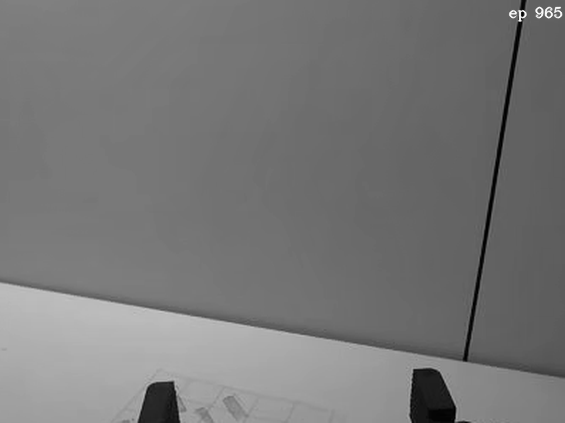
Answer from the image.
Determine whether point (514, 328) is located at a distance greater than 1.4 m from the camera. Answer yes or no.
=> No
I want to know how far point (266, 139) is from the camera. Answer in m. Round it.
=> 0.60 m
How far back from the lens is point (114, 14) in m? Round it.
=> 0.60 m
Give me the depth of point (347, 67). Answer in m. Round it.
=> 0.55 m
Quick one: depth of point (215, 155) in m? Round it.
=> 0.62 m
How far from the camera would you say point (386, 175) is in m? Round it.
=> 0.58 m
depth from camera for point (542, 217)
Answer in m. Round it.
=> 0.55 m
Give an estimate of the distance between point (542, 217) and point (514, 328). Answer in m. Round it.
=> 0.13 m
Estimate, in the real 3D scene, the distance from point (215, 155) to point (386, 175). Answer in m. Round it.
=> 0.19 m
